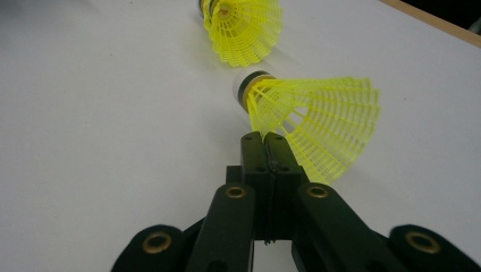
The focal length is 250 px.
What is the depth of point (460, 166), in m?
0.174
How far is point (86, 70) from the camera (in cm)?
19.8
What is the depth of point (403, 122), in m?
0.196
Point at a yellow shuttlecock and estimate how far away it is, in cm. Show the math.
Position in the image: (243, 23)
Edges: (209, 33), (278, 33)
Size in the image = 278 − 209 = 69 px
Real size ≈ 6.1 cm
Distance = focal length × real size ÷ size in the image = 250 × 6.1 ÷ 69 = 22.1 cm
